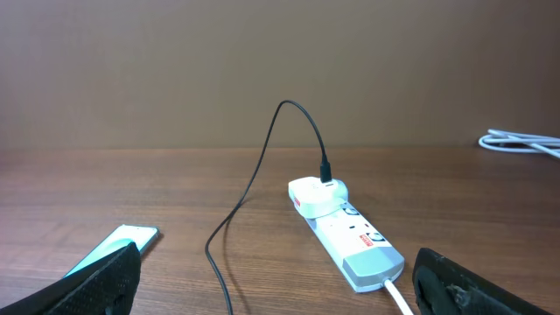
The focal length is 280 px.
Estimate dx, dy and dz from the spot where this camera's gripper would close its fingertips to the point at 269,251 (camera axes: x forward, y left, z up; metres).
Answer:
(0.261, 0.010, -0.084)

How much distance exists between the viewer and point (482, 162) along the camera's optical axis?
52.1cm

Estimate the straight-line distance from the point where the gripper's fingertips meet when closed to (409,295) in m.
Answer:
0.257

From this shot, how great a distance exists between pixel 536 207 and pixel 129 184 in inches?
26.08

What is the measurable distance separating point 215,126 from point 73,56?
0.351 metres

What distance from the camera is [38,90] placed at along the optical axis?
2.229ft

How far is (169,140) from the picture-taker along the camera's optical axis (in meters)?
0.691

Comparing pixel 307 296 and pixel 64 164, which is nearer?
pixel 307 296

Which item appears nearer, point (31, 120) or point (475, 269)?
point (475, 269)

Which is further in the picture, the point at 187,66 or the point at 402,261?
the point at 187,66

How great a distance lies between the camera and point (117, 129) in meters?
0.697

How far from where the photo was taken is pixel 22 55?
64.4cm

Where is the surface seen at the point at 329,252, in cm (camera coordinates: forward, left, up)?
(34.2, -6.3, -11.5)

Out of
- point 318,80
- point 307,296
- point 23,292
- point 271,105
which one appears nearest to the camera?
point 307,296

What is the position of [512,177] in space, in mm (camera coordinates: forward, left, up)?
(468, -391, -34)

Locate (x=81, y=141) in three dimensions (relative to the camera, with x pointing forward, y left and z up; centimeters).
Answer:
(72.8, 50.5, 4.0)

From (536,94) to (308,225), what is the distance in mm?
519

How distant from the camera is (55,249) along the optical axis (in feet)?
1.268

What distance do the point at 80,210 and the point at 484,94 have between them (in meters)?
0.767

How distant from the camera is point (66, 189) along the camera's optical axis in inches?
21.36

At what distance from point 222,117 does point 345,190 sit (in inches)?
14.51

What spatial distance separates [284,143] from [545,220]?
1.488 feet

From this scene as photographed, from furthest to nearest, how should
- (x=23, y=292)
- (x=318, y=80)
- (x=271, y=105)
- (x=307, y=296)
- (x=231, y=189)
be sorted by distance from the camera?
(x=271, y=105), (x=318, y=80), (x=231, y=189), (x=23, y=292), (x=307, y=296)

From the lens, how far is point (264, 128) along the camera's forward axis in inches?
25.31

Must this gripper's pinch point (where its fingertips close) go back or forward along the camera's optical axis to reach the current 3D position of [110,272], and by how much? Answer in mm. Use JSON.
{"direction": "back", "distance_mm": 17}

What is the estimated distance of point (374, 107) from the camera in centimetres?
59.0

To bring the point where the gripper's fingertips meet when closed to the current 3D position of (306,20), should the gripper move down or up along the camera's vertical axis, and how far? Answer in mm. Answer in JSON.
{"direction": "up", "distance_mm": 291}
